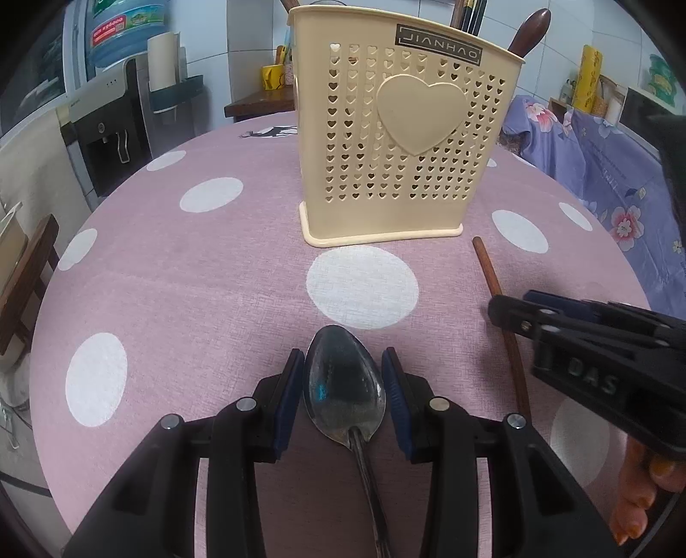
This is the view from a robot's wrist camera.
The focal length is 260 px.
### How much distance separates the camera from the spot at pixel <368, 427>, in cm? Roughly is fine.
10

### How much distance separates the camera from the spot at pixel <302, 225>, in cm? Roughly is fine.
20

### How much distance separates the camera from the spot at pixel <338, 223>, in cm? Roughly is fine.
17

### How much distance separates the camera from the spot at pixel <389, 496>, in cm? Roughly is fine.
9

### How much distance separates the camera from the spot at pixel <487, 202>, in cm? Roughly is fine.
25

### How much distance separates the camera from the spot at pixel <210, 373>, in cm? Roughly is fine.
12

